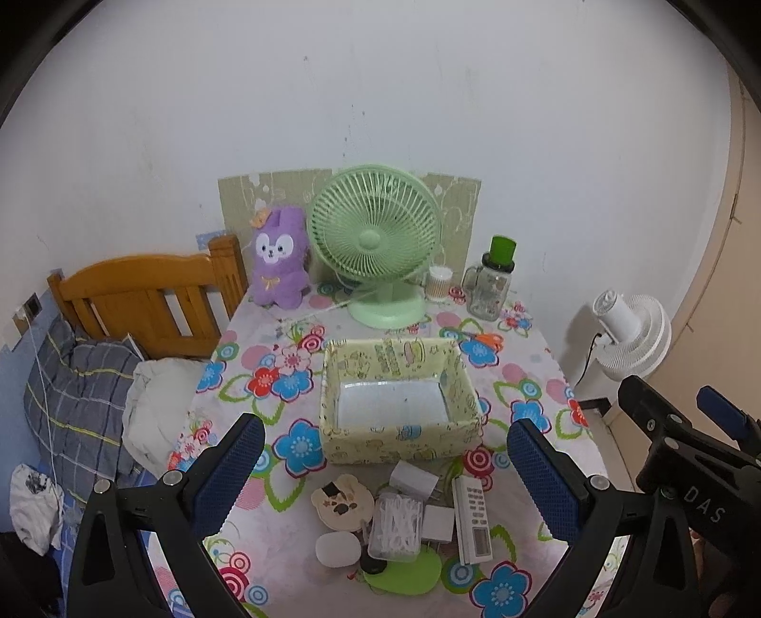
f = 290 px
A crop window is centered on the white remote. To re-center it on the purple plush rabbit, which way should it slide, right or left?
Left.

Starting at the purple plush rabbit in the picture, which direction, left or right, leads horizontally to the white remote?
Right.

For a close-range photo scan at the same distance, which of the white remote or the purple plush rabbit would take more shots to cover completely?
The purple plush rabbit.

If the only one of the white remote and the purple plush rabbit left unmoved is the one nearest the lens, is the white remote left unmoved?
Yes.

Counting pixel rows from the top of the image, which of the green desk fan or the white remote has the higher row index?
The white remote.

If a slot were just wide enough for the purple plush rabbit to pass through, could the white remote pass through it too?
Yes.

